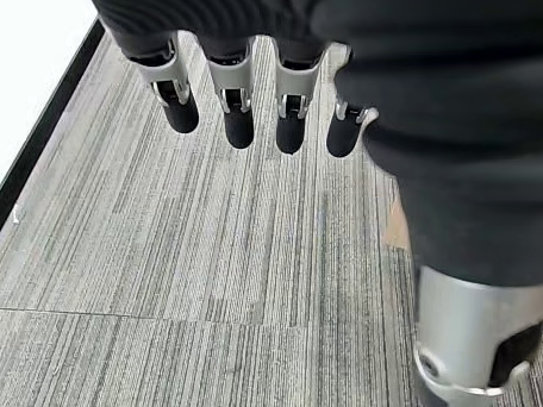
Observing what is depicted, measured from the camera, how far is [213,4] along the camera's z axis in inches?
2.98

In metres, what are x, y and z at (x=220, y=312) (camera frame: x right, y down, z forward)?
(-0.085, 0.181, 0.599)

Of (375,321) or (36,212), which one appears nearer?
(375,321)

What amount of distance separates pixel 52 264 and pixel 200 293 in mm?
312

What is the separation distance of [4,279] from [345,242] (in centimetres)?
65.2

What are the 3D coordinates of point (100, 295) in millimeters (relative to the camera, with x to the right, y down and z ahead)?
(-307, 166, 648)

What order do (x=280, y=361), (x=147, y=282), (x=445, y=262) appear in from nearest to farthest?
(x=445, y=262), (x=280, y=361), (x=147, y=282)

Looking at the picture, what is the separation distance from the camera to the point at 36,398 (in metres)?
0.56

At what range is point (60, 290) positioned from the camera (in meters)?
0.67

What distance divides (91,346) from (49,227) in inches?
11.61

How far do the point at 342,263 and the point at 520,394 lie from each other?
0.961ft

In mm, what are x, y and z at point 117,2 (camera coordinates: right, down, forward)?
(-32, -41, 80)

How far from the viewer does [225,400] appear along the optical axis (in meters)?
0.52

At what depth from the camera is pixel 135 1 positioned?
0.08m

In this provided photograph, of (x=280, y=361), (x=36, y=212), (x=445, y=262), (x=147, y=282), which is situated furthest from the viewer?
(x=36, y=212)

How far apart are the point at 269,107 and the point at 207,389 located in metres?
0.61

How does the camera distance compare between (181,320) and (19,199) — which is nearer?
(181,320)

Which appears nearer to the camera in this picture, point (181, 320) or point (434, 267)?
point (434, 267)

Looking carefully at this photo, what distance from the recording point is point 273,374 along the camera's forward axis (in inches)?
20.94

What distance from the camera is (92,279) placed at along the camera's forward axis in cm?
67.1

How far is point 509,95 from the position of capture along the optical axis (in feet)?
0.16

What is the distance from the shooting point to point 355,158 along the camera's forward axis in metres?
0.75

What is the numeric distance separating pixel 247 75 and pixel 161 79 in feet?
0.11
